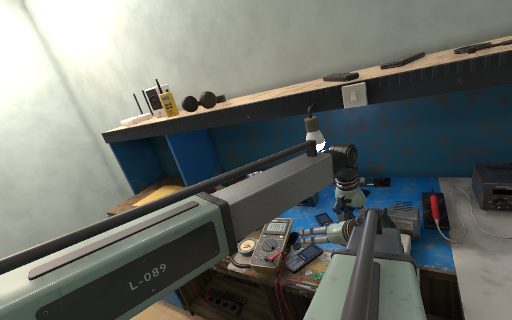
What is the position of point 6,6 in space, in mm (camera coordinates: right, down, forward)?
(-1783, -1097, 1702)

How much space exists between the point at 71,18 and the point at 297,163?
1.949 meters

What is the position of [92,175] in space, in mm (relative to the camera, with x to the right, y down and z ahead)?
(-1455, 138, 2120)

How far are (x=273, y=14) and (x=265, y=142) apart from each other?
0.557 m

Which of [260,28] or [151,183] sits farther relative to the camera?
[151,183]

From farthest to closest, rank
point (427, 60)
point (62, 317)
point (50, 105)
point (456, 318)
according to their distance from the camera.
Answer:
point (50, 105) → point (456, 318) → point (427, 60) → point (62, 317)

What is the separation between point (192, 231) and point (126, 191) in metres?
2.302

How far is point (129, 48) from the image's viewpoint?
4.713ft

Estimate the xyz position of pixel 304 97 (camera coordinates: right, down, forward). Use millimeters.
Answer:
(147, -190, 723)

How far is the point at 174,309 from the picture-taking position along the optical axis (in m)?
1.590

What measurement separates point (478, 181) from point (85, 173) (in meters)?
2.543

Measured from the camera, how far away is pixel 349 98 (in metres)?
0.650

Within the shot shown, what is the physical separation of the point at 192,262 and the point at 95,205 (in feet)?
7.464

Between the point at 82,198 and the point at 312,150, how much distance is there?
2247 mm

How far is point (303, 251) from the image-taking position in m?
0.714

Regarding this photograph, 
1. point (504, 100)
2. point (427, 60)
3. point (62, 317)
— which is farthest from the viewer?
point (504, 100)

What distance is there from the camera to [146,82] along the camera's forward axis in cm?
149.1

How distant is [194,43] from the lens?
1.193 m

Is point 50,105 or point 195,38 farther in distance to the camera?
point 50,105

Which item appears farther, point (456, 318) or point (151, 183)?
point (151, 183)

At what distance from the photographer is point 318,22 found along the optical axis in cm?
88.5

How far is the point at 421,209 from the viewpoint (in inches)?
29.93

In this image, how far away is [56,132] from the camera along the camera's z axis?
1.916 metres
